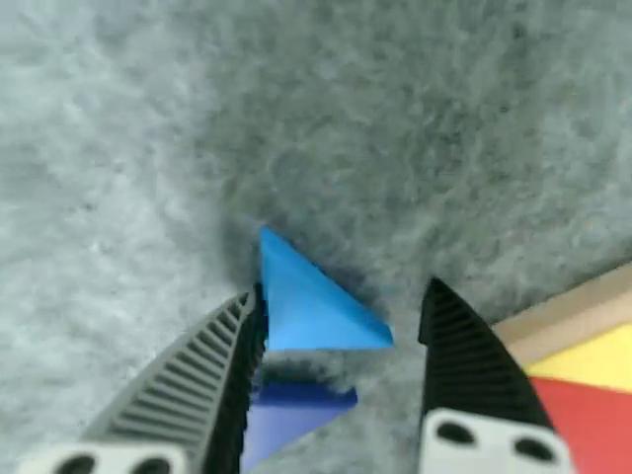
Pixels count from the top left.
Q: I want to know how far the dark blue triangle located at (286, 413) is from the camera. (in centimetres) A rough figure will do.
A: It's roughly 13 cm from the lens.
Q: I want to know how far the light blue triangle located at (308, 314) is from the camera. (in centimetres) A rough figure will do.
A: It's roughly 12 cm from the lens.
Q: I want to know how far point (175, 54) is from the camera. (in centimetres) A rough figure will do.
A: It's roughly 10 cm from the lens.
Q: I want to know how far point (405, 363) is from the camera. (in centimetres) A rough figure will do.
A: It's roughly 14 cm from the lens.
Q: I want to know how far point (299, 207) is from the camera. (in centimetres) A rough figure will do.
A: It's roughly 12 cm from the lens.
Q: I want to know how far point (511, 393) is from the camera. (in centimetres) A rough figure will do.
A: It's roughly 8 cm from the lens.
